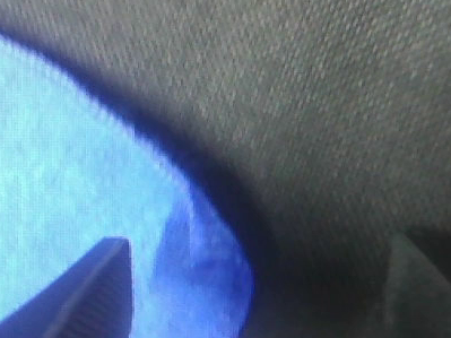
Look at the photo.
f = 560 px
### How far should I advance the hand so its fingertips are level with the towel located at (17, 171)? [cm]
Approx. 2.7 cm.

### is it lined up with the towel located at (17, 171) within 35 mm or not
No.

